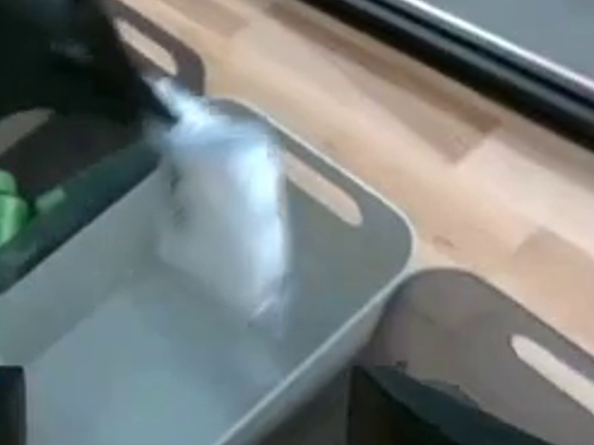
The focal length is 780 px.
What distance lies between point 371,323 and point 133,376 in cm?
13.5

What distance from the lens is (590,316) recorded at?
0.400m

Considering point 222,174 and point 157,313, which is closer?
point 222,174

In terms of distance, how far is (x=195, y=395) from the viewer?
0.385 metres

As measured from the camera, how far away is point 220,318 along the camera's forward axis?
0.407m

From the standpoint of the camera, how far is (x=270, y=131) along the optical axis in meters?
0.382

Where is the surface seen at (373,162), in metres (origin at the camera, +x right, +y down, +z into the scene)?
(0.040, -0.033, 0.461)

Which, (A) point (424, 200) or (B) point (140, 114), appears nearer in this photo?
(B) point (140, 114)

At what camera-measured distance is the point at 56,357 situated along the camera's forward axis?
398 millimetres

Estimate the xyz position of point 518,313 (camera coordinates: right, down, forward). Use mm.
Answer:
(81, 35, 318)

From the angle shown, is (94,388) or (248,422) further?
(94,388)

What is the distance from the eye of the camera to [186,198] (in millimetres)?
304

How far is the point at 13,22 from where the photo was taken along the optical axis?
18.5 centimetres

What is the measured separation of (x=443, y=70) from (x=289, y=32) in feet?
0.333

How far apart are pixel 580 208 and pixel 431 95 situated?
4.15 inches

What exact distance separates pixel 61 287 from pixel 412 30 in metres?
0.260

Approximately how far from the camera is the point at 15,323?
14.75 inches

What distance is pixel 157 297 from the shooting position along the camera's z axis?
41.6cm

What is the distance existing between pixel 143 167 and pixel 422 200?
0.151m

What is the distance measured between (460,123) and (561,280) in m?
0.108

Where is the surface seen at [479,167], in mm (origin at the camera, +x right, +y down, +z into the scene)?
(94, -29, 452)
